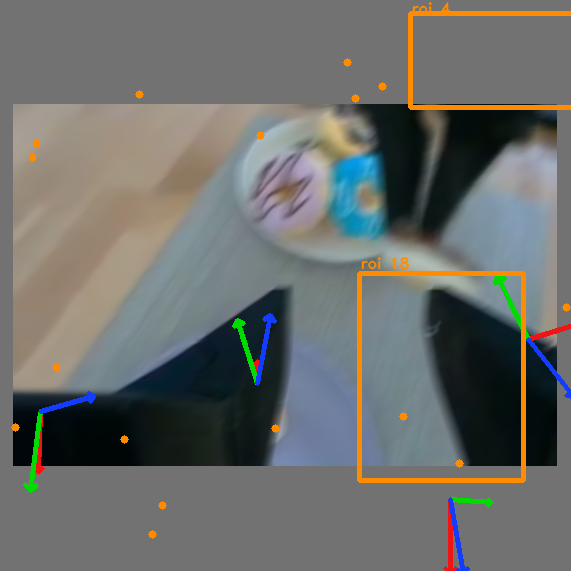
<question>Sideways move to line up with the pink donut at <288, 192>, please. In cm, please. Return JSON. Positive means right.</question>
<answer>{"right_cm": -3.2}</answer>
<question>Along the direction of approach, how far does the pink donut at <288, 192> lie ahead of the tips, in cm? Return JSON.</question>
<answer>{"value_cm": 32.2}</answer>
